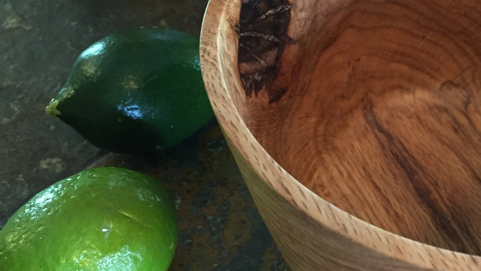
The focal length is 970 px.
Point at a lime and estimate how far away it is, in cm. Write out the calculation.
Position in the image: (136, 91)
Endpoints: (47, 110), (201, 78)
Size in pixels = √((201 - 47)² + (110 - 78)²) = 157 px
Actual size ≈ 6.5 cm
Distance from the camera = focal length × actual size / size in pixels = 970 × 6.5 / 157 = 40.2 cm
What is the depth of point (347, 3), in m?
0.414
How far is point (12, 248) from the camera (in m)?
0.348
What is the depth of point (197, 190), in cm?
41.6
